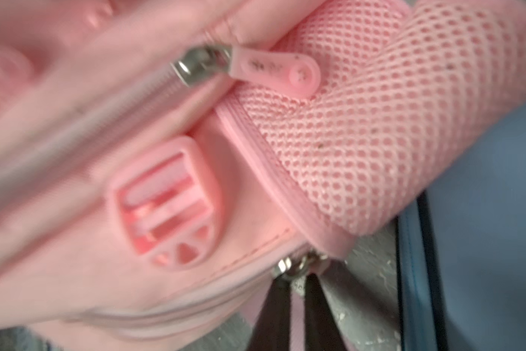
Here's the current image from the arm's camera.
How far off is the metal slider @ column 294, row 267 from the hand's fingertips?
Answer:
1.3 cm
